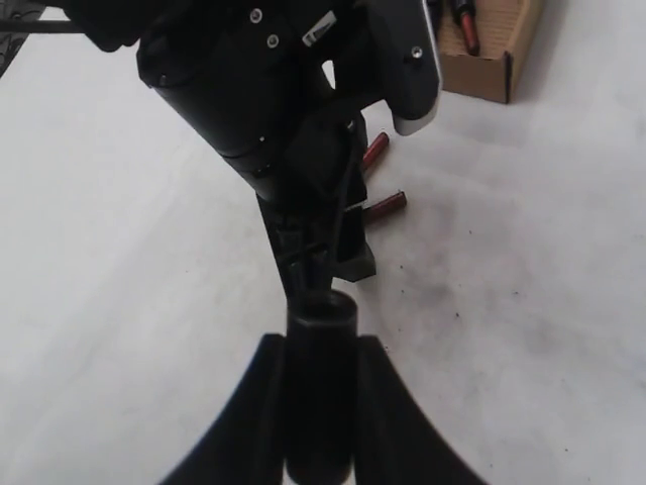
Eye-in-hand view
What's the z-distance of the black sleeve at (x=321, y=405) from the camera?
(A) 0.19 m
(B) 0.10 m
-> (B)
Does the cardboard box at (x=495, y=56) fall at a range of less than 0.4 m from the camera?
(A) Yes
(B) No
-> (A)
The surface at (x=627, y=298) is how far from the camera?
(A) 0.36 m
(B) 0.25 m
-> (B)
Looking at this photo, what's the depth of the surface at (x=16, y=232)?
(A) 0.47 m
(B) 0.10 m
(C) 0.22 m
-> (A)
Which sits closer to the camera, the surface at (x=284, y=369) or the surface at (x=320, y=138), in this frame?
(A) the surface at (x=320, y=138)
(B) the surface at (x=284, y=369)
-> (B)
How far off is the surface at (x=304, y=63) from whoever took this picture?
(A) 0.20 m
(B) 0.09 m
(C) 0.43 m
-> (A)
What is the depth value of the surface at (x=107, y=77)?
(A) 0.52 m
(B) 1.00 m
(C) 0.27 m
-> (A)
